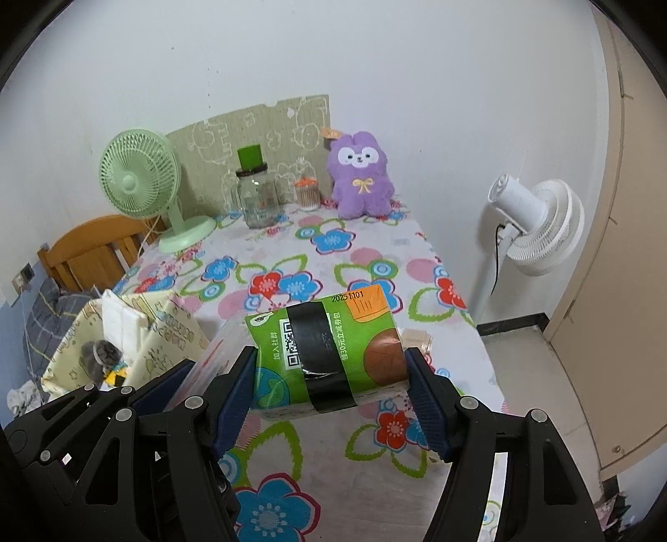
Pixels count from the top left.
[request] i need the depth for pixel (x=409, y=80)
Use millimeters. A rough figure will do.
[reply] Roughly 465 mm
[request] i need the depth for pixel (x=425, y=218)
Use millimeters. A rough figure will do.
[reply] Roughly 713 mm
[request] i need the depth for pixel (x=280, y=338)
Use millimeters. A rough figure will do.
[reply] Roughly 116 mm
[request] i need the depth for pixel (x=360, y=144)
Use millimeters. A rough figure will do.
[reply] Roughly 535 mm
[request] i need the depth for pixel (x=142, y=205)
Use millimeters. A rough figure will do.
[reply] Roughly 428 mm
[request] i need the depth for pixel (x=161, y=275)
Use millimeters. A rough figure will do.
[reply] Roughly 474 mm
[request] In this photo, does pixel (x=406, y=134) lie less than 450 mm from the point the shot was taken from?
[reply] No
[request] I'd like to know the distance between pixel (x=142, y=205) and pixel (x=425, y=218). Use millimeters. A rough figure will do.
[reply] Roughly 749 mm
